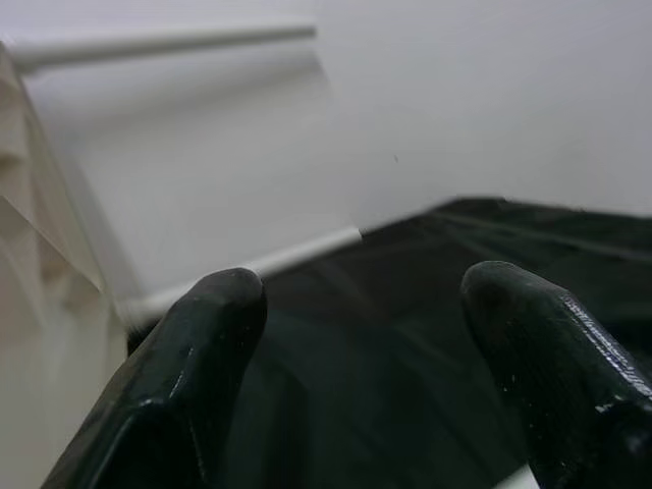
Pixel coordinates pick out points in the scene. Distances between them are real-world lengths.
spatial distance pixel (580, 117) to pixel (555, 410): 97.6 centimeters
pixel (226, 422) depth estimate: 7.2 centimeters
sensor-to-pixel (563, 16) distance: 79.9 centimeters
far object pixel (555, 410) vs pixel (580, 117): pixel (580, 117)
